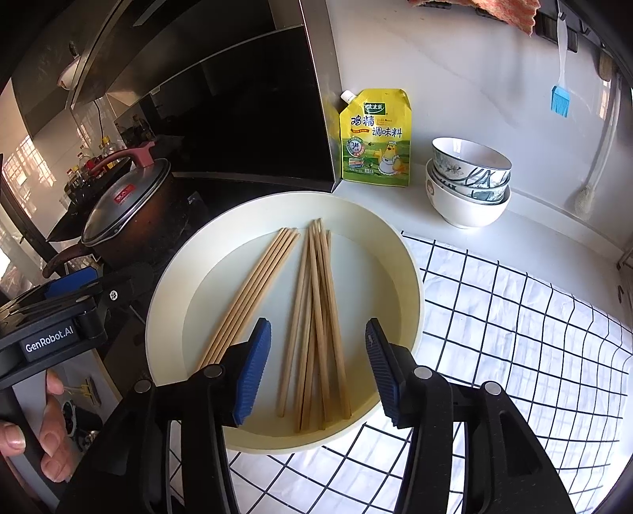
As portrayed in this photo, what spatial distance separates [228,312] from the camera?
0.897ft

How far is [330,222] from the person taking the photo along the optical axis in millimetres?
312

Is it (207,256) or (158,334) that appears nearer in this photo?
(158,334)

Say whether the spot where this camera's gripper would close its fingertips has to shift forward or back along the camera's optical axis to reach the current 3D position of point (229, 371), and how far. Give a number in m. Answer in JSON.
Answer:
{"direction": "back", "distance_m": 0.053}

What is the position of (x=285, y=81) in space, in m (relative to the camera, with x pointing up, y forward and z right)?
(0.287, 0.287, -0.049)

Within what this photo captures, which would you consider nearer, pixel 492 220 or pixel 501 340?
pixel 501 340

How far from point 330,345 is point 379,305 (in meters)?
0.067

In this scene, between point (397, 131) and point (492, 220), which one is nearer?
point (492, 220)

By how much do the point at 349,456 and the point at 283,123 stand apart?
470 millimetres

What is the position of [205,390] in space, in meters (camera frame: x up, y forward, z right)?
(-0.038, 0.064, -0.035)

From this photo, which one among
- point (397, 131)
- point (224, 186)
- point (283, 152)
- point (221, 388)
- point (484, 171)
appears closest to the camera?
point (221, 388)

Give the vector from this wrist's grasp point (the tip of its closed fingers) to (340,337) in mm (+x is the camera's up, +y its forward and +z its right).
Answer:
(-31, 106, 22)

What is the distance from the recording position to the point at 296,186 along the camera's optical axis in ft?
1.478

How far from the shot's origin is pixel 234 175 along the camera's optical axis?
0.521 m

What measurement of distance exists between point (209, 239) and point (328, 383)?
0.771ft

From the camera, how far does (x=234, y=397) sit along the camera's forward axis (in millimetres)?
65

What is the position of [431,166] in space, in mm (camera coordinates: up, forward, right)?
(150, 302, 164)

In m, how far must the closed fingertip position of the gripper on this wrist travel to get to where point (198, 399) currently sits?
0.079

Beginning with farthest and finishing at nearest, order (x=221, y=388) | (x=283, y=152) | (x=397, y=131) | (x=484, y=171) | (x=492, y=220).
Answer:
1. (x=283, y=152)
2. (x=397, y=131)
3. (x=492, y=220)
4. (x=484, y=171)
5. (x=221, y=388)

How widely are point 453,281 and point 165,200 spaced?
0.402 m

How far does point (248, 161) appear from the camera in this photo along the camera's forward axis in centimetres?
47.2

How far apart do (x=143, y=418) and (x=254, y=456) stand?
21.0cm

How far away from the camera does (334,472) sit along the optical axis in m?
0.175

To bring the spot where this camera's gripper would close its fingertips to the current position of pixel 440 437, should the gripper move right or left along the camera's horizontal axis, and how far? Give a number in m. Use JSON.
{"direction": "right", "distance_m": 0.030}

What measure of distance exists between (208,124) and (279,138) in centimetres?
19.3

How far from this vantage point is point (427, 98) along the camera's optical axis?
283mm

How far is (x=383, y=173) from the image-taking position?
0.394 metres
